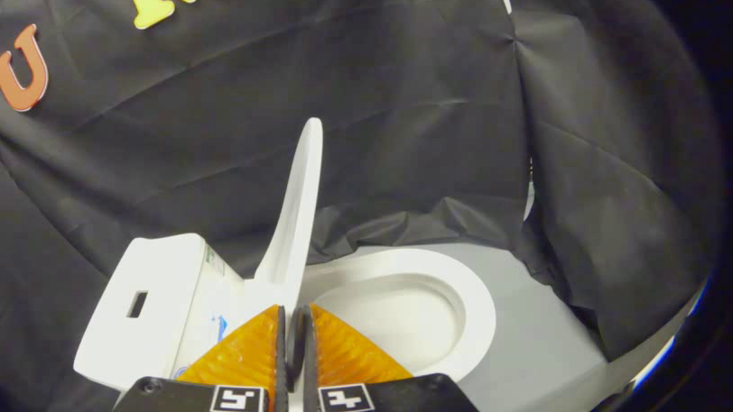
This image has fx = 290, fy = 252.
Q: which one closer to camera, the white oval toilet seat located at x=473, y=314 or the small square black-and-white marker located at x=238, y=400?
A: the small square black-and-white marker
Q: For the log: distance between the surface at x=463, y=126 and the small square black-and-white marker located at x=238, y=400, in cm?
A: 100.0 cm
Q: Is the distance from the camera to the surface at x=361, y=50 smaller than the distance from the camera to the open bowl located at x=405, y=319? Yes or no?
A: no
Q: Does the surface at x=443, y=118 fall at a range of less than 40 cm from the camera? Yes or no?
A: no
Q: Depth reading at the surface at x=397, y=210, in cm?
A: 118.8 cm
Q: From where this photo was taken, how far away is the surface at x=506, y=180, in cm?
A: 102.4 cm
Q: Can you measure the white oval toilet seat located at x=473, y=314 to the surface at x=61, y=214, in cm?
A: 151.5 cm
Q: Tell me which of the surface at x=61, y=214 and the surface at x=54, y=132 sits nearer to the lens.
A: the surface at x=54, y=132
